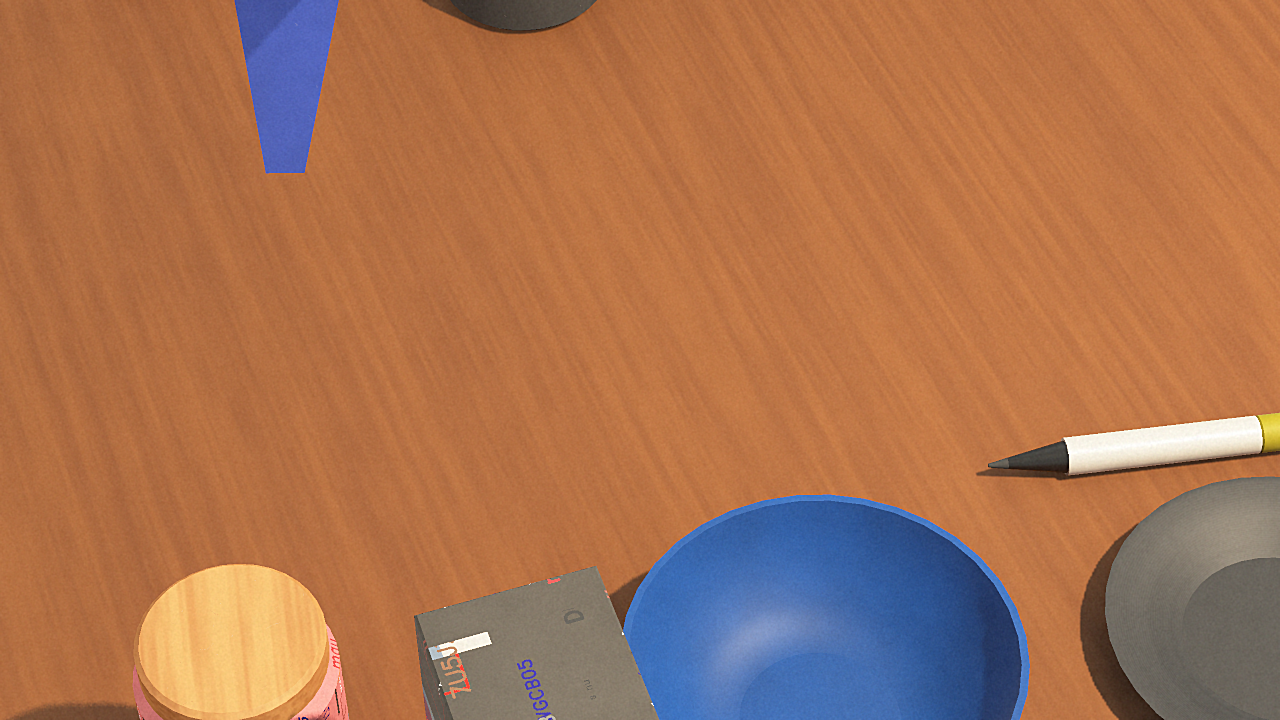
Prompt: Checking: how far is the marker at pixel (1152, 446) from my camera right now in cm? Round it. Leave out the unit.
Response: 117

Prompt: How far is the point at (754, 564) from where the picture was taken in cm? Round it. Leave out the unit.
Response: 112

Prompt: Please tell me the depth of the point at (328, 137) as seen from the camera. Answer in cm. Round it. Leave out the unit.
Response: 131

